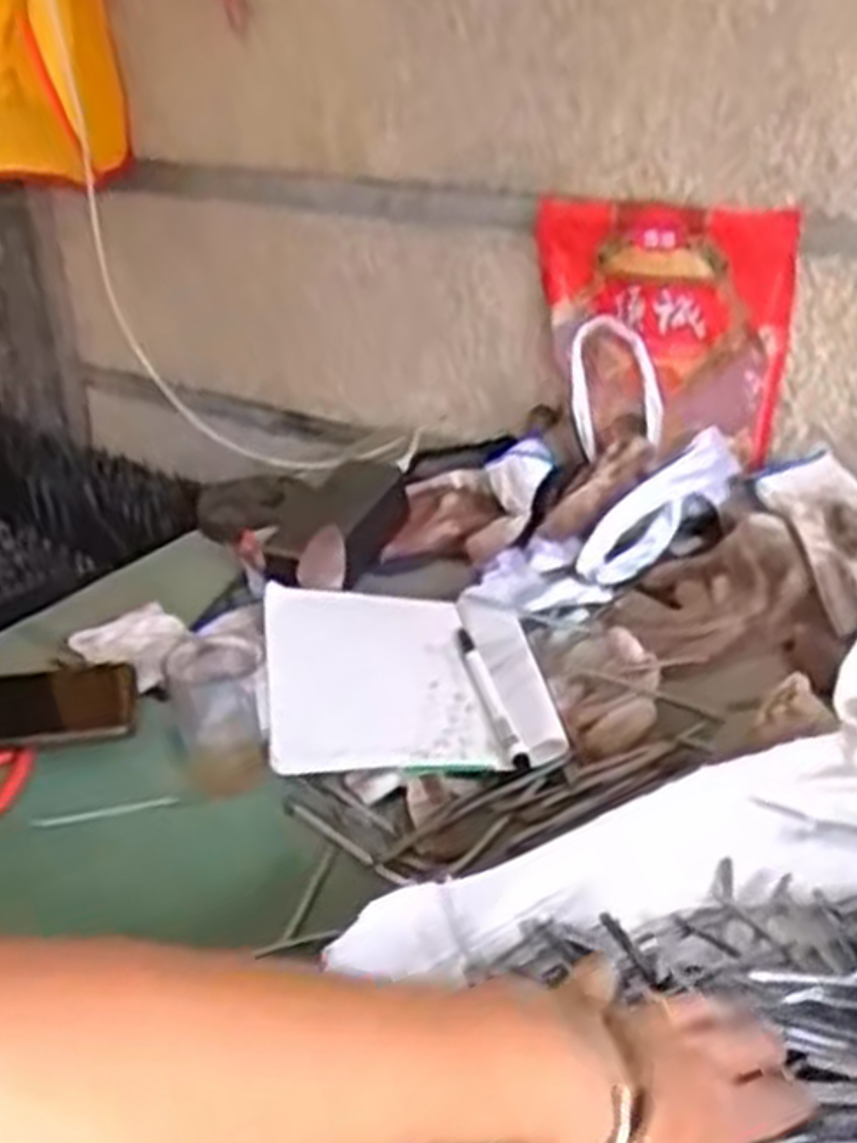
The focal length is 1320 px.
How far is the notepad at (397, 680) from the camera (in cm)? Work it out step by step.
Edge pixels: (266, 693), (548, 685)
True span ≈ 17.9 cm
Span in pixels = √((548 - 266)² + (693 - 685)²) = 282 px
Distance from the camera = focal length × true span / span in pixels = 1320 × 17.9 / 282 = 83.8 cm
